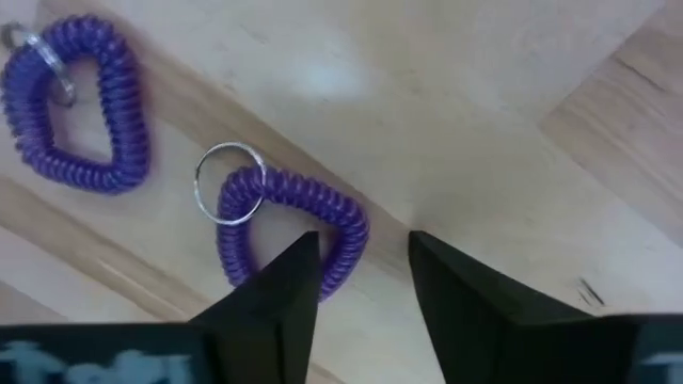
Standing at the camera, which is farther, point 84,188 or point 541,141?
point 84,188

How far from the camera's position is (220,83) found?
0.093 m

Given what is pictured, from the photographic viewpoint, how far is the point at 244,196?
0.334ft

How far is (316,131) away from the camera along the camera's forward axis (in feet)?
0.310

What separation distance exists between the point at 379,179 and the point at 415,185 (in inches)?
0.40

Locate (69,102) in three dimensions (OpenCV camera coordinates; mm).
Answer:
(-80, -26, 102)

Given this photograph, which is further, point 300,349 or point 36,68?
point 36,68

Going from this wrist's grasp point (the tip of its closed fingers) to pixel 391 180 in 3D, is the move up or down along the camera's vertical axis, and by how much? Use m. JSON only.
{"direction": "up", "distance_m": 0.022}

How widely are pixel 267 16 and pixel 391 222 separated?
0.209ft

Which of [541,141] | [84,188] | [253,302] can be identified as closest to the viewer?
[253,302]

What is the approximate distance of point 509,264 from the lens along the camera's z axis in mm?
102

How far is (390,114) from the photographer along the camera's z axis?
0.090 meters

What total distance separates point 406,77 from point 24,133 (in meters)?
0.113

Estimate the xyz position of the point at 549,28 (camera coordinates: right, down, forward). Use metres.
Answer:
(0.047, -0.036, 0.077)

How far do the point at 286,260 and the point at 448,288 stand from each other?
38 mm

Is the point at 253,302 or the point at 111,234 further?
the point at 111,234

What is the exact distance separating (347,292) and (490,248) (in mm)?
47

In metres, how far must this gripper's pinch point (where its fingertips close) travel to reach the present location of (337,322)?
0.032

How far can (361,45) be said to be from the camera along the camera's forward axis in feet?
0.275

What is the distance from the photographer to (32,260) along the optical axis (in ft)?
0.434

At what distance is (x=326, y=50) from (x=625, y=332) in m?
0.078

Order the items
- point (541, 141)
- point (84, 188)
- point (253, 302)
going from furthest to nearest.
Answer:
1. point (84, 188)
2. point (541, 141)
3. point (253, 302)

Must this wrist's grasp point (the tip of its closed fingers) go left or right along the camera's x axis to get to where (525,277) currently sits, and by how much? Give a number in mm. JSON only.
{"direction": "right", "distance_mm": 45}

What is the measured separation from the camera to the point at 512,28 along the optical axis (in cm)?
7.8

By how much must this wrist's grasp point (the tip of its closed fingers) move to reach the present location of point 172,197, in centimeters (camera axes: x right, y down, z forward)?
(-6.4, -1.7, 0.1)

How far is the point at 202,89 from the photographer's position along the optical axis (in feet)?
0.309

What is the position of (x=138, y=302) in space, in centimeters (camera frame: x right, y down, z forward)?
(-7.7, 4.2, 13.3)
